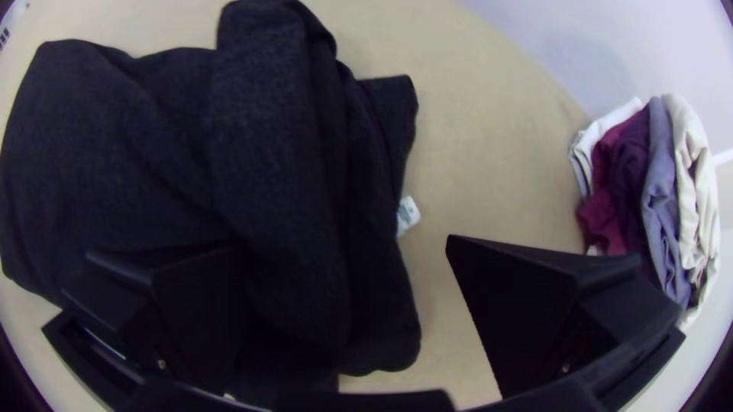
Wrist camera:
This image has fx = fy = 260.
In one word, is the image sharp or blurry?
Blurry
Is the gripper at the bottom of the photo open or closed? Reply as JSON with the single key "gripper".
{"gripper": "open"}
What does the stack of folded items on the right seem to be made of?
Fabric or cloth
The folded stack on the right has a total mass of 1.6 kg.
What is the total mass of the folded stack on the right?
The folded stack on the right has a total mass of 1.6 kg.
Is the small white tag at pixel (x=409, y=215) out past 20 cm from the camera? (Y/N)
N.
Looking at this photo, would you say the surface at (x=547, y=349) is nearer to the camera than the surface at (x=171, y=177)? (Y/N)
Y.
